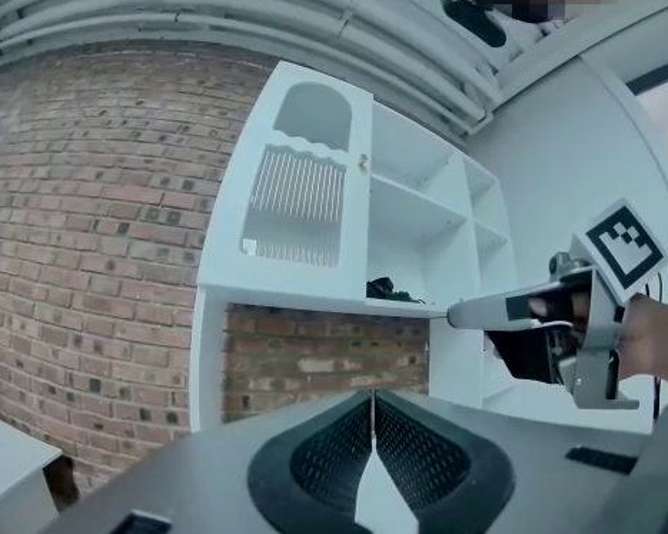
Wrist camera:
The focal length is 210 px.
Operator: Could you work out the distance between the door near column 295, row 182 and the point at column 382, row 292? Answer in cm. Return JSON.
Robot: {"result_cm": 38.9}
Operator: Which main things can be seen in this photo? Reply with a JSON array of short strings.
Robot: ["white cabinet with shelves", "brick wall", "black gripper fingers", "handheld device with a square marker", "person's hand", "black item on a shelf", "white pipes"]
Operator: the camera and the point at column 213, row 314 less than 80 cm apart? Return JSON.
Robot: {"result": true}
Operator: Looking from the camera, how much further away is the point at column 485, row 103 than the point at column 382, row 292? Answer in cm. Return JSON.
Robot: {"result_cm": 39.4}
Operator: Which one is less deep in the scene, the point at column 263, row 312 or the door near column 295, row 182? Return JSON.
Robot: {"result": "door near column 295, row 182"}
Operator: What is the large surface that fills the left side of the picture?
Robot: It is a red-brown brick wall.
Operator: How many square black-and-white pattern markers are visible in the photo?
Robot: Just one.
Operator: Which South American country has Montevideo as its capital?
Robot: Montevideo is the capital of Uruguay.
